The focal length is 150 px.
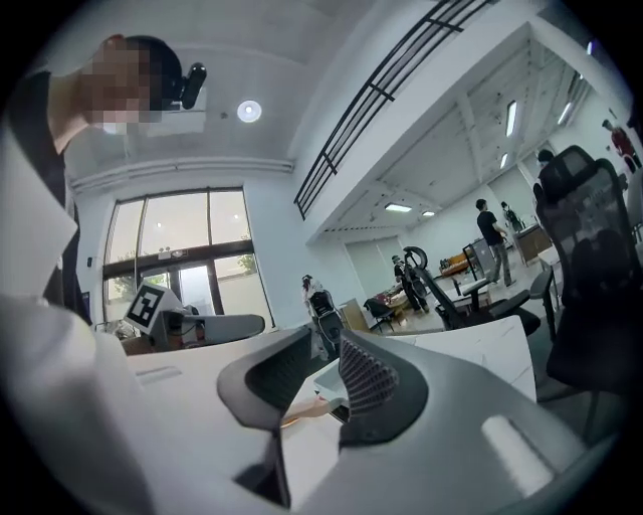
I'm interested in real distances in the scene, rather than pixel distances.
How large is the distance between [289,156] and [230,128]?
173.0 cm

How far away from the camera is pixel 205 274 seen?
2.58 m

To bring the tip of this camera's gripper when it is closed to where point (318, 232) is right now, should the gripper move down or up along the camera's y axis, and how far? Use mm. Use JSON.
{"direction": "up", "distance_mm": 526}

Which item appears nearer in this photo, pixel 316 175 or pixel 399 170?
pixel 399 170

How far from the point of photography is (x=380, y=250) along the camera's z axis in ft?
16.39

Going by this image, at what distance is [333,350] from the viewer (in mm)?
2108

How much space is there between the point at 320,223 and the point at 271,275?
1463mm

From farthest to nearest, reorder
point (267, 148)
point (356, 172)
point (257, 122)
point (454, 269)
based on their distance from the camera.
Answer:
point (454, 269)
point (267, 148)
point (257, 122)
point (356, 172)

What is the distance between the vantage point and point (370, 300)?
131.83 inches

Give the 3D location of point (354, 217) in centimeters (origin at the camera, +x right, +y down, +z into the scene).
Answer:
(77.4, -92.4, 372.9)

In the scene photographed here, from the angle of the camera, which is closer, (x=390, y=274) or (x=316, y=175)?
(x=316, y=175)

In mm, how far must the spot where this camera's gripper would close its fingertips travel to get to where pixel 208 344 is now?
139

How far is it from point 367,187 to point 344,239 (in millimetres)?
2016

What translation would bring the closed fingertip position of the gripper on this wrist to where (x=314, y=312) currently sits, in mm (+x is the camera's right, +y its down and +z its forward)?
(-114, 763, 1941)

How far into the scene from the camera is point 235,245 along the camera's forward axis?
305.7 centimetres

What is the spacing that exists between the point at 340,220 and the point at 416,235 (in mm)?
3884

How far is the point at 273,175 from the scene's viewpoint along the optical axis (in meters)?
4.02

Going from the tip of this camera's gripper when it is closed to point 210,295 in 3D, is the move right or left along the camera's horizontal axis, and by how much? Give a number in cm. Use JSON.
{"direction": "left", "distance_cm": 217.9}

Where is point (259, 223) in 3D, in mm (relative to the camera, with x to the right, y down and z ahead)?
(-1483, -708, 3328)

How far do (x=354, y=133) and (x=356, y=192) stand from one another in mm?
1046

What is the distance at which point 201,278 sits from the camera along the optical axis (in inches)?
98.65

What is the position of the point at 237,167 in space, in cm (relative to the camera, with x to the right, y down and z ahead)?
(-221.5, -223.8, 328.8)

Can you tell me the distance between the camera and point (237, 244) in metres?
3.08

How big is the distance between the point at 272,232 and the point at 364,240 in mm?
2841

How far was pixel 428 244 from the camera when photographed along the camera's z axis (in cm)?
528.7

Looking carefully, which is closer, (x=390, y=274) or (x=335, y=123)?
(x=335, y=123)

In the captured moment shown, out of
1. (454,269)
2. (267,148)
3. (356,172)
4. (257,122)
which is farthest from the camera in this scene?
(454,269)
